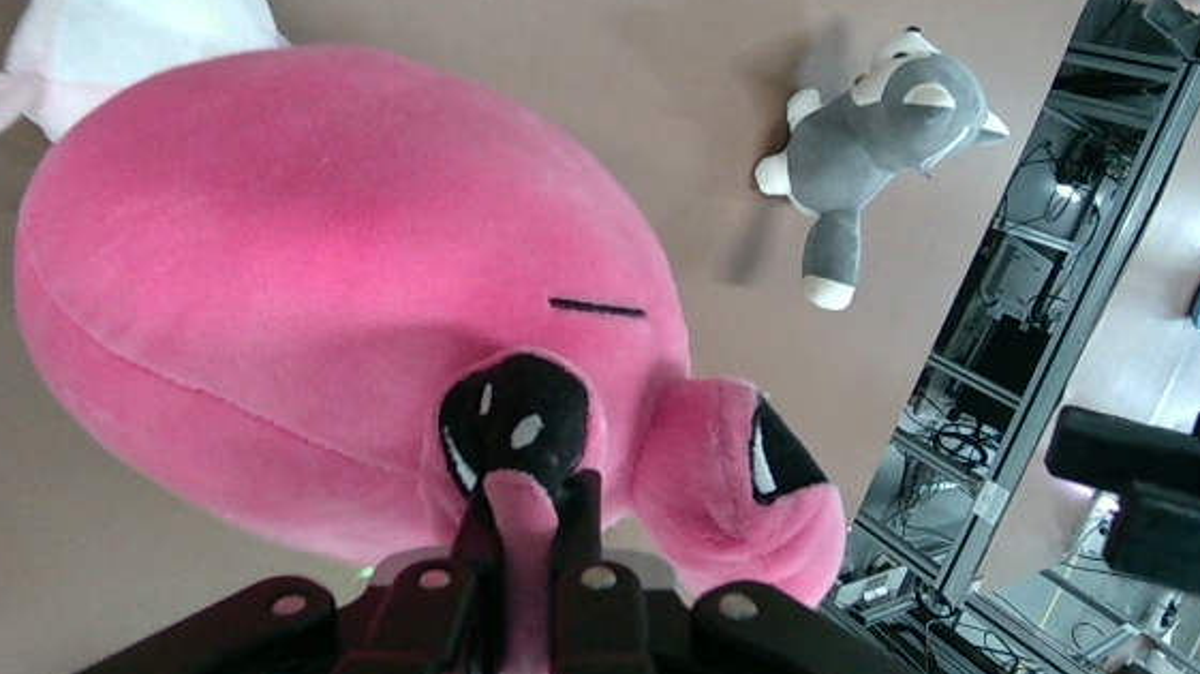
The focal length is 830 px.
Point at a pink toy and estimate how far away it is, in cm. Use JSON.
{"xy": [328, 285], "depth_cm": 16.9}
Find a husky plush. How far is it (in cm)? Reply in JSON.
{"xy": [916, 110], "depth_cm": 67.6}
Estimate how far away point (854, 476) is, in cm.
112.2
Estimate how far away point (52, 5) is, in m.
0.311
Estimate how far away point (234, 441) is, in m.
0.164
